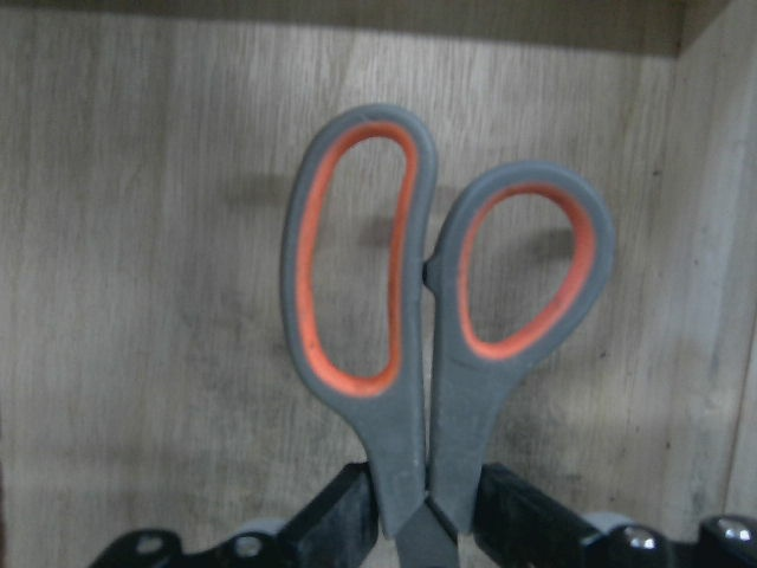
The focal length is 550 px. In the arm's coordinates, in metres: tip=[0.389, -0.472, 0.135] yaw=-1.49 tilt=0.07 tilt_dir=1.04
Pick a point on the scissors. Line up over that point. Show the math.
Scissors: at (427, 499)
Spot straight below the gripper: (421, 483)
Gap right in the image ≈ 0.001 m
Gap up in the image ≈ 0.009 m (as if seen from straight overhead; perspective puts the point's pixel below the landing spot)
Image right, in the arm's axes = (cos(yaw), sin(yaw)) = (cos(-1.49), sin(-1.49)) = (0.081, -0.997)
Image up, in the arm's axes = (-sin(yaw), cos(yaw)) = (0.997, 0.081)
Move = gap right × image right + gap up × image up = 0.001 × (0.081, -0.997) + 0.009 × (0.997, 0.081) = (0.009, 0.000) m
New position = tip + move = (0.389, -0.472) + (0.009, 0.000) = (0.398, -0.472) m
Distance to move = √(0.009² + 0.000²) = 0.009 m
Lined up before moving (within 0.02 m)? 0.009 < 0.02, so yes
